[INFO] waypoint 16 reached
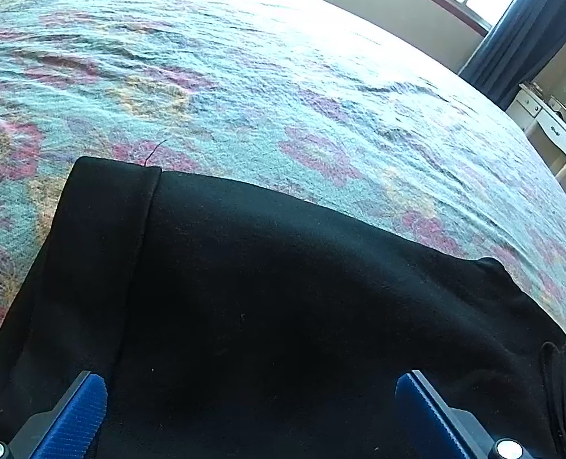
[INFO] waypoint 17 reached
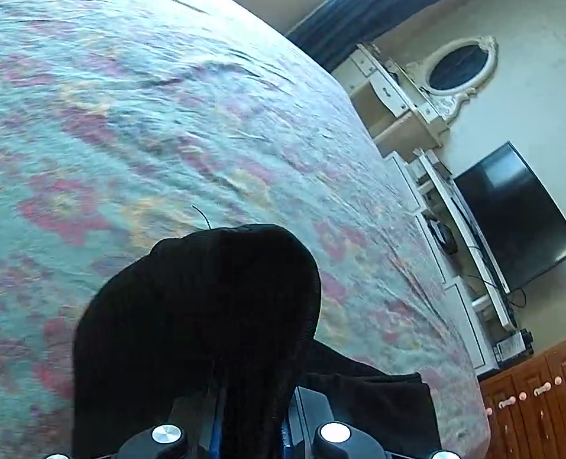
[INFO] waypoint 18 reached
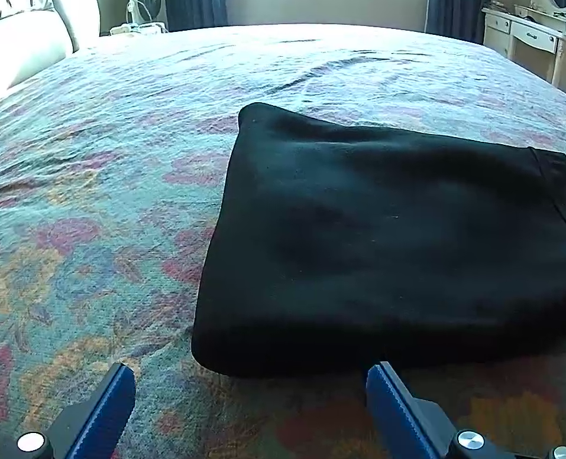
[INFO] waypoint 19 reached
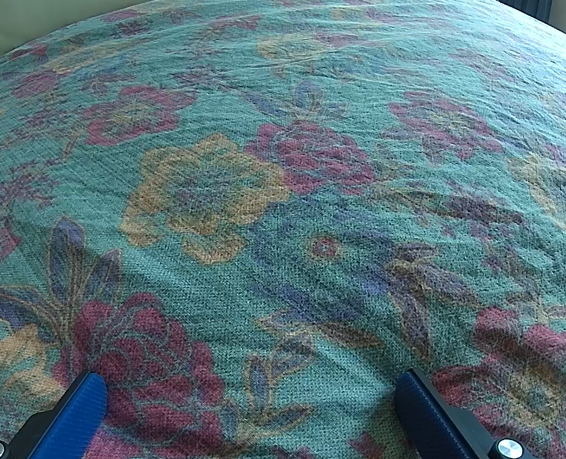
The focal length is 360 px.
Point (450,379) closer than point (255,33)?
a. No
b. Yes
b.

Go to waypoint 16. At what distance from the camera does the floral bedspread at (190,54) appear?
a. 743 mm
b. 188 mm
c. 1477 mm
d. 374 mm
d.

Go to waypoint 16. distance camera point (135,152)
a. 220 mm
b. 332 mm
a.

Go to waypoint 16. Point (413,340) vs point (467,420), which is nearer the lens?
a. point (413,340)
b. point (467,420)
b.

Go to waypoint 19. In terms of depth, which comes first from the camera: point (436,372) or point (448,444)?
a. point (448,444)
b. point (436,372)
a.

